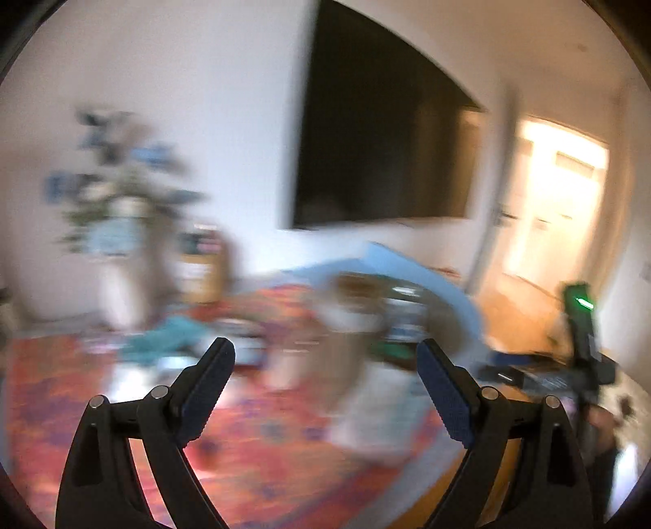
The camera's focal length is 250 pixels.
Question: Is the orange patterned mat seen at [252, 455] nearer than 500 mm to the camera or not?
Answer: yes

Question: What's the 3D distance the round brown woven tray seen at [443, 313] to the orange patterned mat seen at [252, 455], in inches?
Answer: approx 17 in

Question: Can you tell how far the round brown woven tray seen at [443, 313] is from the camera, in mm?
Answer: About 480 mm from the camera.

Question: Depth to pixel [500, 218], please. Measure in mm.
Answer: I'd estimate 1433 mm.

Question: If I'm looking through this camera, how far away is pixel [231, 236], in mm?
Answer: It's roughly 544 mm from the lens.

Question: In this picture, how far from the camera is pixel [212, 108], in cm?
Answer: I'd estimate 38 cm.

